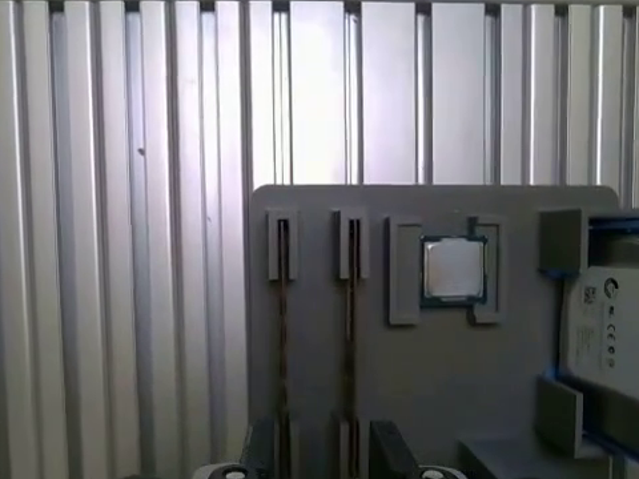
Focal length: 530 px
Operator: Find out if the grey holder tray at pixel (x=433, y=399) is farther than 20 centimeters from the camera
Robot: Yes
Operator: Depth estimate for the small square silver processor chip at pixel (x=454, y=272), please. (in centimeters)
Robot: 28.0
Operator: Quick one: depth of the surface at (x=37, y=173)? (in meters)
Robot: 0.273
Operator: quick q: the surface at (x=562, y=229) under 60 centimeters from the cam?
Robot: Yes
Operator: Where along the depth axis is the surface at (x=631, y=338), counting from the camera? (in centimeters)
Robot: 24.3
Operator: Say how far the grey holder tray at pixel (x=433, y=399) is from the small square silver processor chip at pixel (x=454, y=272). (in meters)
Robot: 0.073
